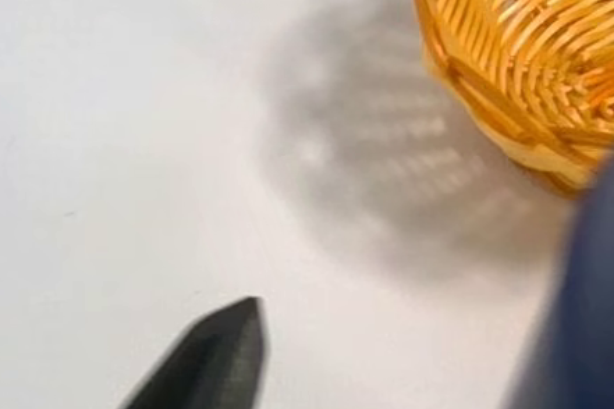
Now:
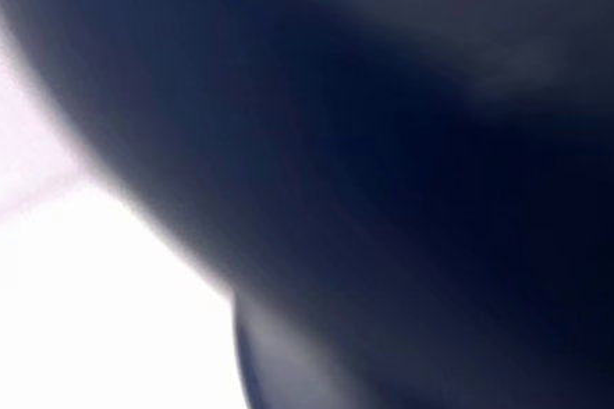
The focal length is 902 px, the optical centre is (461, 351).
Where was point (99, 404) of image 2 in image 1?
out of view
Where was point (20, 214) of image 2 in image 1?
out of view
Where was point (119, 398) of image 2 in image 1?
out of view
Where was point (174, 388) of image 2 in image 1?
out of view
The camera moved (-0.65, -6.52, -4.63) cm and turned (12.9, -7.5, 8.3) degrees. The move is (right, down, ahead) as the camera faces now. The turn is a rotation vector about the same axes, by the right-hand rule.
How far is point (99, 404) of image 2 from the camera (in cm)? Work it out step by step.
Same point in image 1: out of view, so can't triangulate
Depth by eye ≈ 34.6 cm
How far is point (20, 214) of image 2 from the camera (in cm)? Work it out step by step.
Same point in image 1: out of view, so can't triangulate
Depth by eye ≈ 39.8 cm
